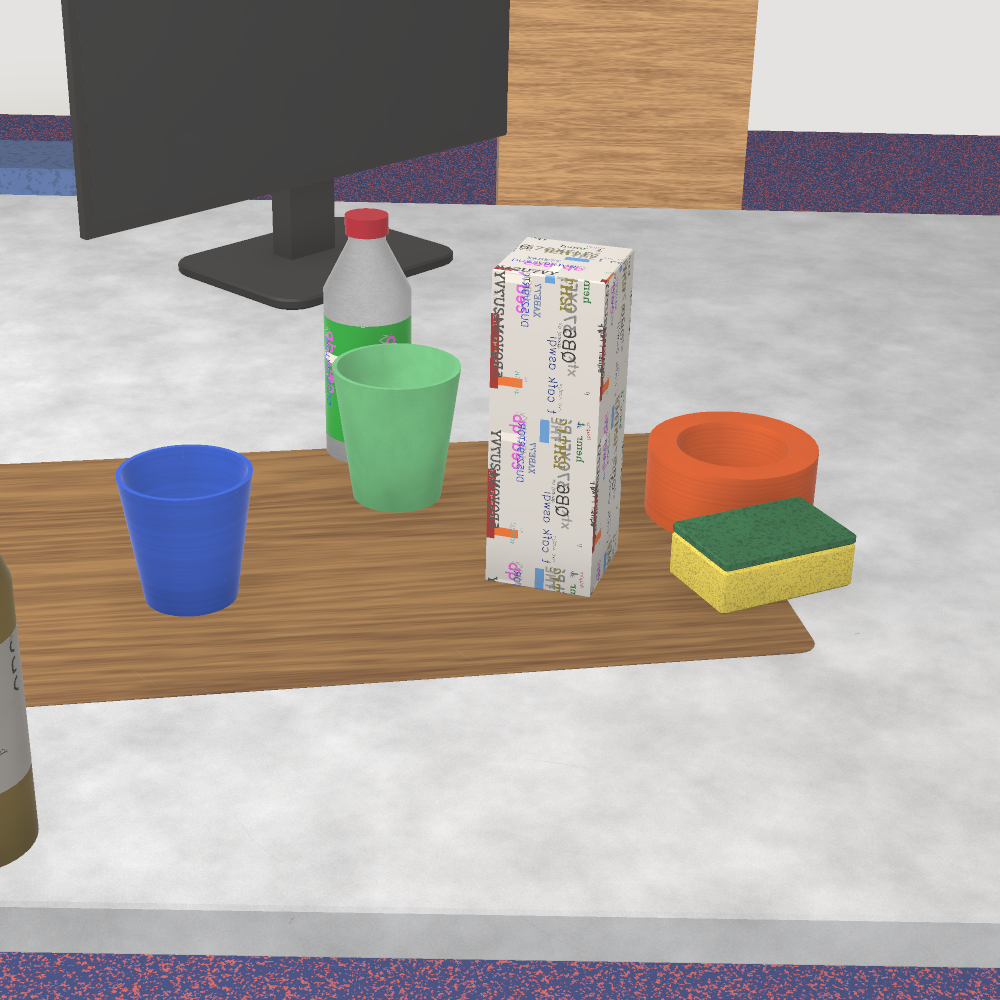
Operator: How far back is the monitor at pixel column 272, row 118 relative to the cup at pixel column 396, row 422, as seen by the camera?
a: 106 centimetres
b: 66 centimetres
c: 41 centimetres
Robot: c
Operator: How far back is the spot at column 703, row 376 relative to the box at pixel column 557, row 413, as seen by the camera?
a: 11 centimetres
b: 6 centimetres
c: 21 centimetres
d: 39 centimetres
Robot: d
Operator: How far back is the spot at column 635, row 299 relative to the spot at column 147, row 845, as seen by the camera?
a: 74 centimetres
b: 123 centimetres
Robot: a
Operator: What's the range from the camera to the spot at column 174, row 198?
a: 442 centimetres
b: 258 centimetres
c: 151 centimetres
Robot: c
